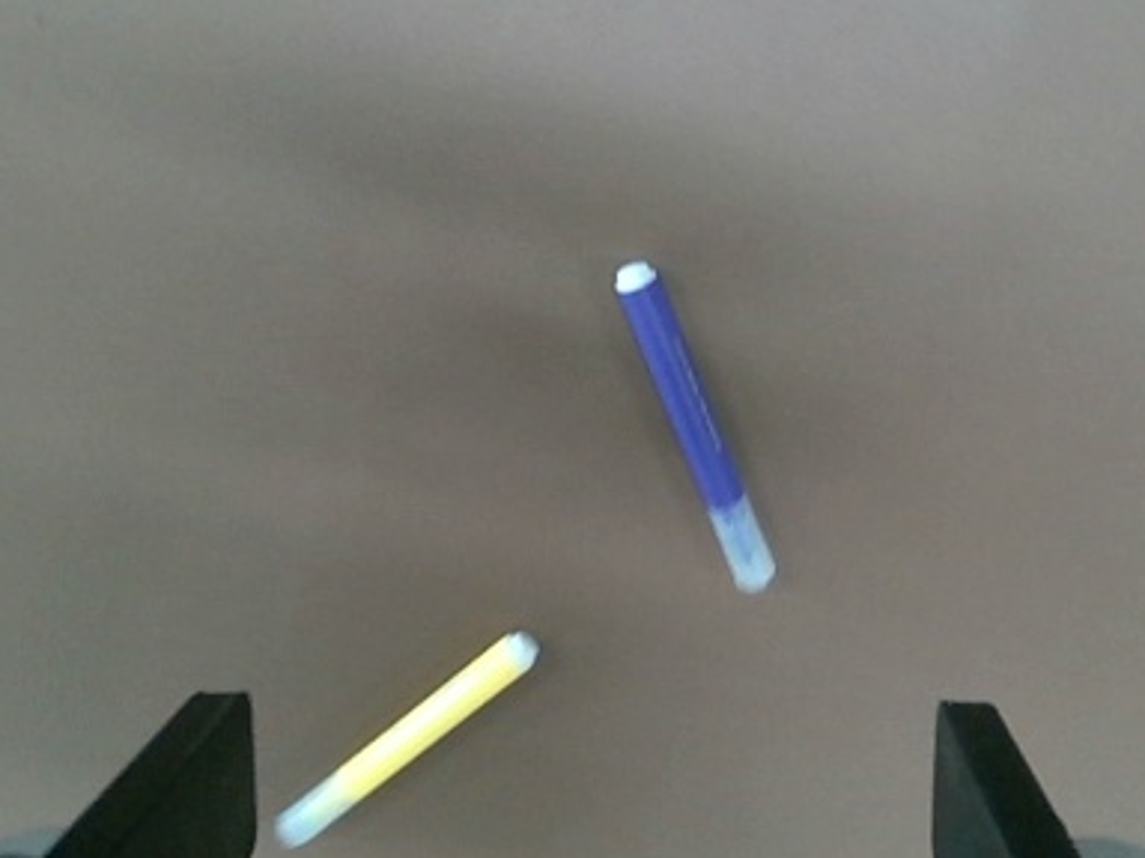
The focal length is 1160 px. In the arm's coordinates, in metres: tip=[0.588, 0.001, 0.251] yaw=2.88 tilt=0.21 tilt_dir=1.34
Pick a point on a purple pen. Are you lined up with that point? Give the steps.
Purple pen: at (639, 284)
Going straight down, the gripper lands at: (634, 248)
Gap right in the image: about 0.002 m
Gap up in the image: about -0.012 m
Image right, in the arm's axes = (cos(yaw), sin(yaw)) = (cos(2.88), sin(2.88)) = (-0.966, 0.259)
Image up, in the arm's axes = (-sin(yaw), cos(yaw)) = (-0.259, -0.966)
Move = gap right * image right + gap up * image up = 0.002 * (-0.966, 0.259) + (-0.012) * (-0.259, -0.966) = (0.001, 0.012) m
New position = tip + move = (0.588, 0.001) + (0.001, 0.012) = (0.589, 0.013) m
Distance to move = sqrt(0.001^2 + 0.012^2) = 0.012 m
Lined up (within 0.02 m)? 0.012 < 0.02, so yes
